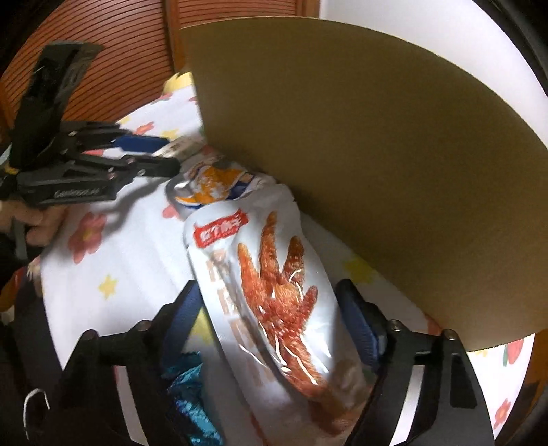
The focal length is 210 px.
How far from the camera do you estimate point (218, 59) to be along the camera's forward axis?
0.089 m

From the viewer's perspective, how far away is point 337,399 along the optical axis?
7.2cm

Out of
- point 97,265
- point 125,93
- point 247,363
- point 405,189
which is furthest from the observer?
point 125,93

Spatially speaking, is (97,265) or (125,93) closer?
(97,265)

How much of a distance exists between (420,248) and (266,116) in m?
0.098

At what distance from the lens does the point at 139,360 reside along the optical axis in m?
0.051

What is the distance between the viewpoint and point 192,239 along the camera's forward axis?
0.373ft

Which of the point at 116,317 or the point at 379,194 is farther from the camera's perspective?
the point at 116,317

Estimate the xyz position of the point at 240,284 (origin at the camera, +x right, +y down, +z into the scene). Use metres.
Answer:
(-0.013, 0.027, 0.096)

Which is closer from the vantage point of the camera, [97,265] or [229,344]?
[229,344]

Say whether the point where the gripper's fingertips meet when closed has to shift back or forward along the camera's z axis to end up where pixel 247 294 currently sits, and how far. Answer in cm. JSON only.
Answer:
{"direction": "back", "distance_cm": 3.6}

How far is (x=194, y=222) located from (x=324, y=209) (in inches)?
2.92

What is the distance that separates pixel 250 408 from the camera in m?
0.082

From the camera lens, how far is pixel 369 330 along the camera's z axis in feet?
0.222

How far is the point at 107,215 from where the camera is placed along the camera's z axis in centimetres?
14.8

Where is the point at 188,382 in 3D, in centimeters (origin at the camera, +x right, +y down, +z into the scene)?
(-4.1, 8.0, 8.2)

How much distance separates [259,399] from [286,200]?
0.111m

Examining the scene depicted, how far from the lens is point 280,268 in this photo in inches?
3.87

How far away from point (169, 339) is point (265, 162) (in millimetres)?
111

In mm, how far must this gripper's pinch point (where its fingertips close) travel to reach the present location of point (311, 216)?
50

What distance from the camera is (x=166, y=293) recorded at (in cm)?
11.6

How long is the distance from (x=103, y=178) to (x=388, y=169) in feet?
0.492

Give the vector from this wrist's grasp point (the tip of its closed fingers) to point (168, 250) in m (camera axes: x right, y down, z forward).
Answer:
(-0.070, -0.021, 0.003)

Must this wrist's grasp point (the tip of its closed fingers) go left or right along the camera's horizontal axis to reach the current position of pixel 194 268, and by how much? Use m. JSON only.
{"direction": "left", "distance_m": 0.041}

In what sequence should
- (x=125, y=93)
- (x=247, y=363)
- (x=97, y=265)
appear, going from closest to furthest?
1. (x=247, y=363)
2. (x=97, y=265)
3. (x=125, y=93)

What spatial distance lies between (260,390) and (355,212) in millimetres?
102

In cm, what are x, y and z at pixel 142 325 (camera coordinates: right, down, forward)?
(-5.0, 3.9, 6.7)
